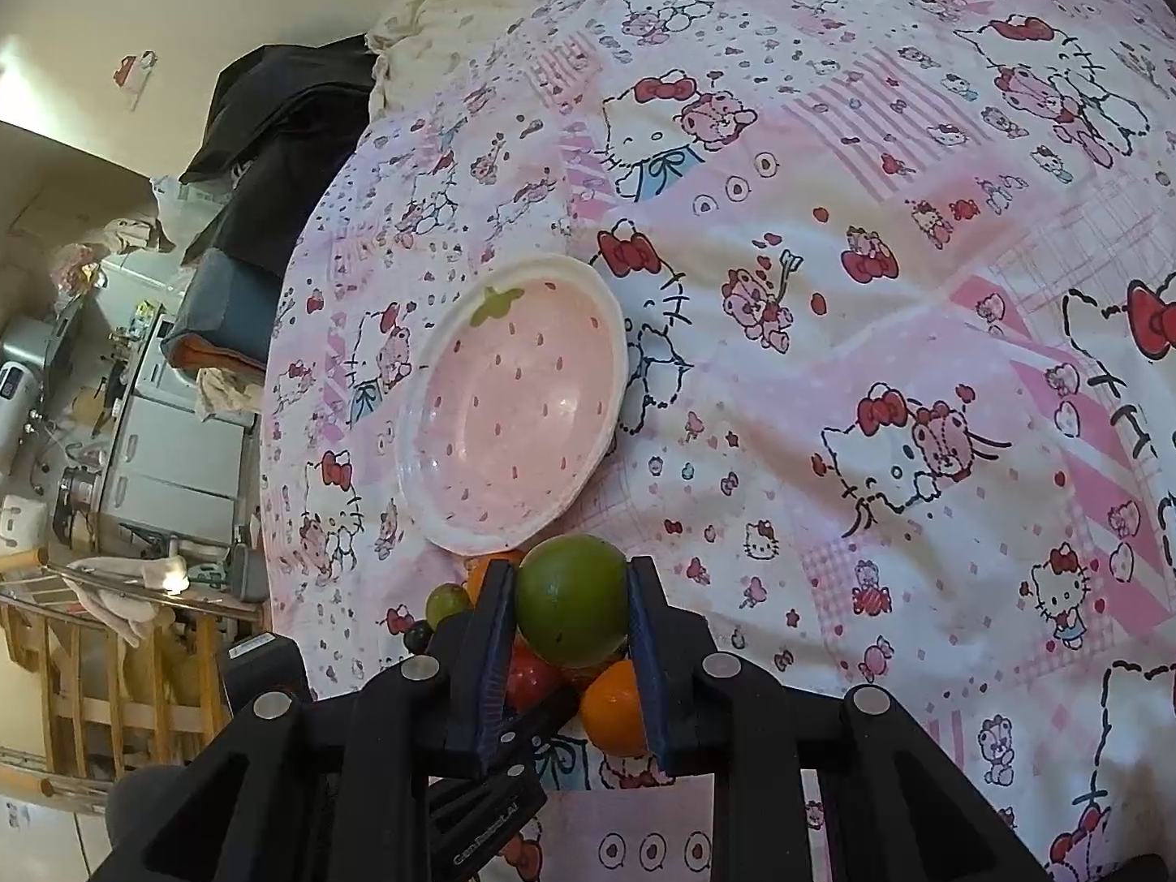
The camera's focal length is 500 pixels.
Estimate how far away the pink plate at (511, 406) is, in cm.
31.1
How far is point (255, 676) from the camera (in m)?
0.116
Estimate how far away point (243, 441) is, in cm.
242.4
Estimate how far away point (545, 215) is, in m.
0.347
